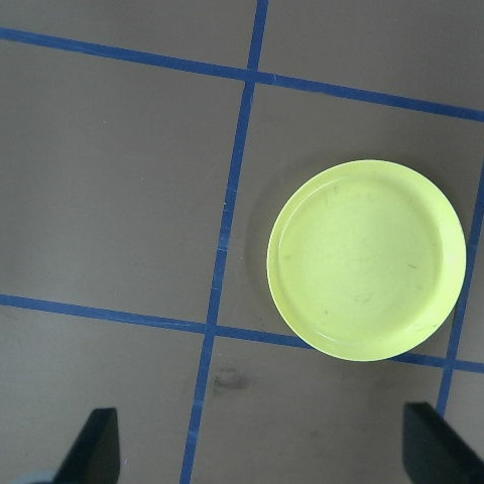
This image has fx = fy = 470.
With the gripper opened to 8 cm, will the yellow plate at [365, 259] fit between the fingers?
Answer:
No
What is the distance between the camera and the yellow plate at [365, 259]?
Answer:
It's about 0.439 m away.
